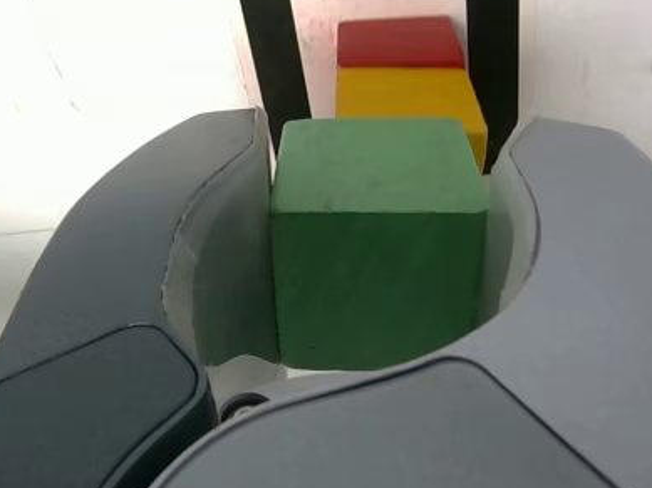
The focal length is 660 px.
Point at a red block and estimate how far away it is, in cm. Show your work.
Location: (406, 41)
Endpoints: (337, 42), (458, 42)
Apparent size = 458 - 337 = 121 px
Actual size: about 4.0 cm
Distance = focal length * actual size / apparent size = 660 * 4.0 / 121 = 21.8 cm
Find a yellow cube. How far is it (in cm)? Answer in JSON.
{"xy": [369, 91], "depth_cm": 19.6}
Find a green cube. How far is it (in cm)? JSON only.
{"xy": [366, 244], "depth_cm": 11.3}
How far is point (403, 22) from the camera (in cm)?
23.2
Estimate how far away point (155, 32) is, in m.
0.246
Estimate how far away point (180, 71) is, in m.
0.254
